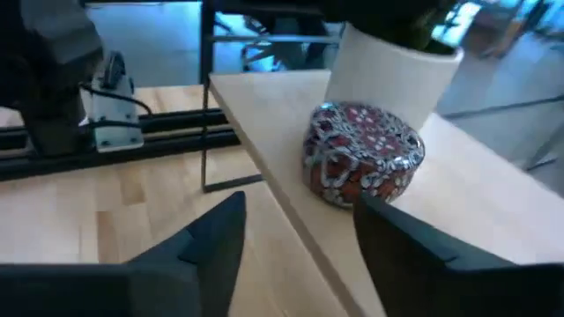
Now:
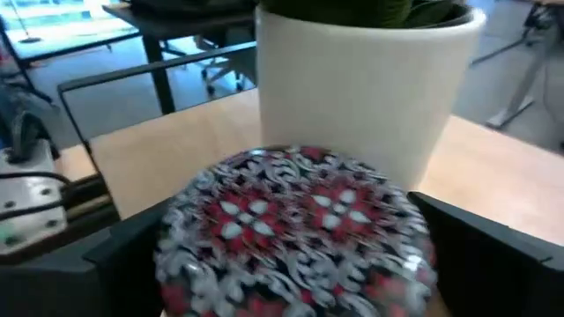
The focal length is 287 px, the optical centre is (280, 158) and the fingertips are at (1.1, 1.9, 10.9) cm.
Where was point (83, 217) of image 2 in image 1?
[156, 142]
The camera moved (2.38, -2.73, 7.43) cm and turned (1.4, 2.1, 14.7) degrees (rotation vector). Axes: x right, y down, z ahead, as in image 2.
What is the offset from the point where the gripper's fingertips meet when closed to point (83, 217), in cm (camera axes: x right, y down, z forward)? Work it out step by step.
Match in image 1: (156, 142)
Lens distortion: small
Without the rotation = (156, 142) rotated by (-1.4, -2.1, -14.7) degrees = (144, 183)
Shift in x = 144 − 83 = 61 px
Pixels from centre = 144 − 280 = -136 px
Depth = (focal length × move right − pixels from centre × move ahead) ÷ shift = (287 × 2.38 − (-136) × 7.43) ÷ 61 = (683.06 − (-1010.48)) ÷ 61 = 1693.54 ÷ 61 = 27.8 cm
Right of the camera ≈ -19.4 cm
Down from the camera ≈ 5.8 cm
From the fingertips = (right, down, depth) − fingertips = (-19.4, 5.8, 27.8) − (1.1, 1.9, 10.9) = (-20.5, 3.9, 16.9) cm
Is that point where the fingertips would close? no
